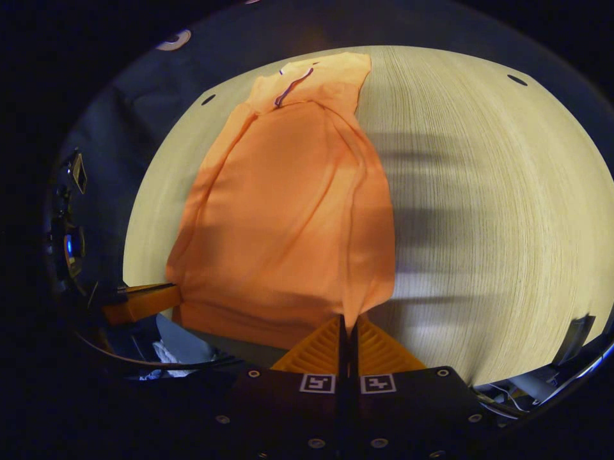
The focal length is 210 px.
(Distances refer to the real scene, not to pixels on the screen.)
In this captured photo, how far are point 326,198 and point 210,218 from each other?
0.514 feet

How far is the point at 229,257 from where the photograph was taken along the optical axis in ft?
0.714

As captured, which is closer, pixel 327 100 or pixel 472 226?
pixel 472 226

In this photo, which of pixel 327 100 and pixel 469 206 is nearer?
pixel 469 206

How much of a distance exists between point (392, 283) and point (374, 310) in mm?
30

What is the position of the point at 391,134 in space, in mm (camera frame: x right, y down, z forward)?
(89, -123, 193)

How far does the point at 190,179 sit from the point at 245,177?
164 mm

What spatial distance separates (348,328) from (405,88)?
1.127 feet

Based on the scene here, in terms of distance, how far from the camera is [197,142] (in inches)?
14.42

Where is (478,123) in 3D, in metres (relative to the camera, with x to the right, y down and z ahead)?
(0.196, -0.153, 0.151)

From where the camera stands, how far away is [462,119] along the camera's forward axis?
0.528ft

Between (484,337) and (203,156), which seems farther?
(203,156)

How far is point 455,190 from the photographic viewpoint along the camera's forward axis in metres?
0.149

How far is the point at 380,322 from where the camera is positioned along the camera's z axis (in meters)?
0.148

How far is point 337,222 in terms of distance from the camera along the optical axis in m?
0.181

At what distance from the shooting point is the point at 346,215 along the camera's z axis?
17.7 cm

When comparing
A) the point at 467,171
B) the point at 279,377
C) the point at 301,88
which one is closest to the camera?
the point at 279,377

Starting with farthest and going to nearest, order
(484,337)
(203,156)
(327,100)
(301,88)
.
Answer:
(203,156)
(301,88)
(327,100)
(484,337)

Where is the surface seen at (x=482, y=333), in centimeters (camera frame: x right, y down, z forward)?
(14.4, 10.3, 10.5)

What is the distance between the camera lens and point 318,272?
174mm

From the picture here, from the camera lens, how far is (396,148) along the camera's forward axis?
0.609ft

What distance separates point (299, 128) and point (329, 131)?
4.3 cm
